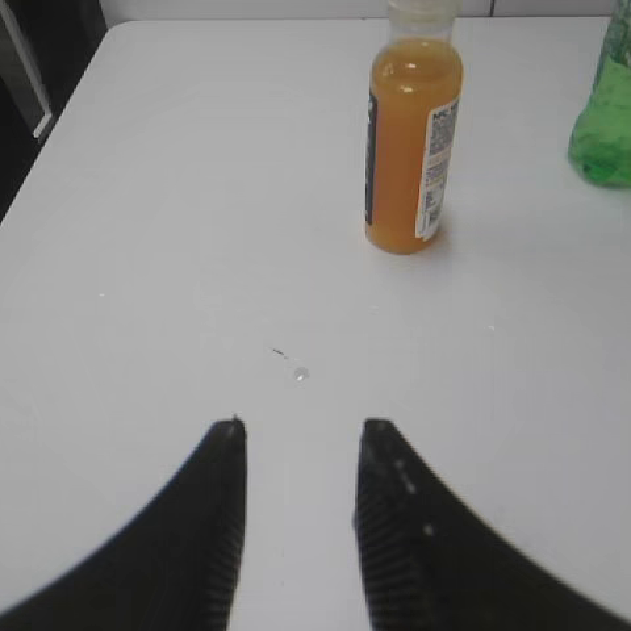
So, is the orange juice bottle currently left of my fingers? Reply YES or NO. NO
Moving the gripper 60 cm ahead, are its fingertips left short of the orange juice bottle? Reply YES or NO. NO
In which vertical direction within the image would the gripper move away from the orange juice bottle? down
